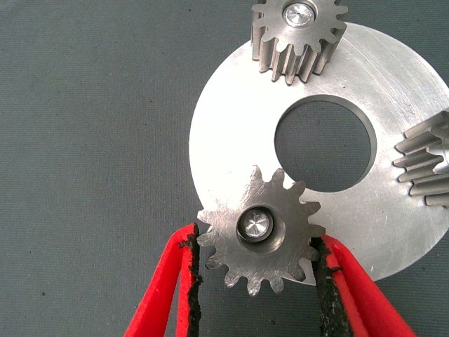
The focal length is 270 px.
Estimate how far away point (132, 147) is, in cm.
14.6
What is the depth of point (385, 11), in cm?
15.3
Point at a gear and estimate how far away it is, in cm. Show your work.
Pixel: (270, 259)
Edges: (238, 204), (300, 281)
Span in pixels = √((300 - 238)² + (281 - 204)²) = 99 px
Actual span ≈ 3.1 cm
Depth = focal length · actual span / span in pixels = 270 · 3.1 / 99 = 8.5 cm
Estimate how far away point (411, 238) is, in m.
0.123
